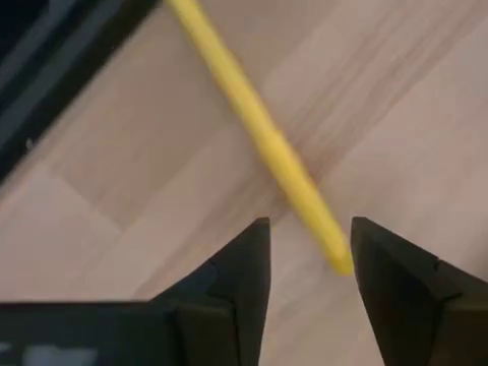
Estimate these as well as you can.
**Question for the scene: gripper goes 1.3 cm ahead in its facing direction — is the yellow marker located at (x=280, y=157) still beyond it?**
yes

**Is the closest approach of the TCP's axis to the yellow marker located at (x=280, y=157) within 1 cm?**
no

